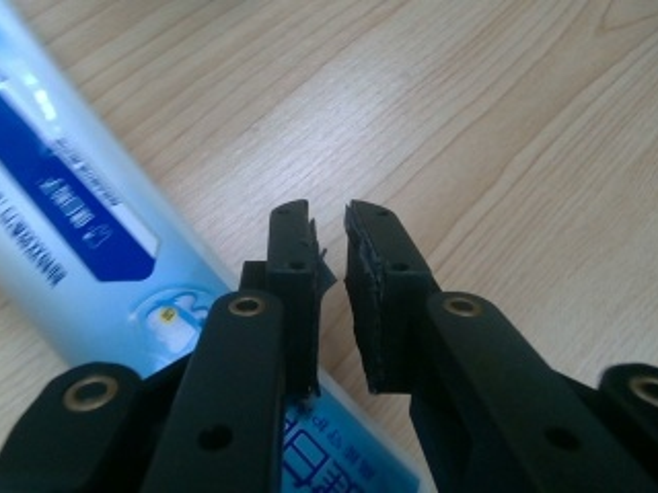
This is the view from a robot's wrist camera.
**Question:** i need the depth for pixel 369,333
Use a full sentence.
**Answer:** Relative to the camera, pixel 369,333 sits at a depth of 8.8 centimetres.

**Question:** Which of these two is further from the camera: pixel 364,54, pixel 395,350? Use a full sentence.
**Answer:** Looking at pixel 364,54 and pixel 395,350, the one further back is pixel 364,54.

**Question:** What's the z-distance of pixel 377,159 from the camera? Use a full sentence.
**Answer:** The estimated depth of pixel 377,159 from the camera is 13.9 centimetres.

**Question:** Find the distance between pixel 208,190 and the camera. Use a full sentence.
**Answer:** Measured from the camera, pixel 208,190 is 12.7 centimetres away.

**Question:** how far pixel 87,430 from pixel 369,333
Use a full sentence.
**Answer:** The direct distance between pixel 87,430 and pixel 369,333 works out to 5.2 centimetres.

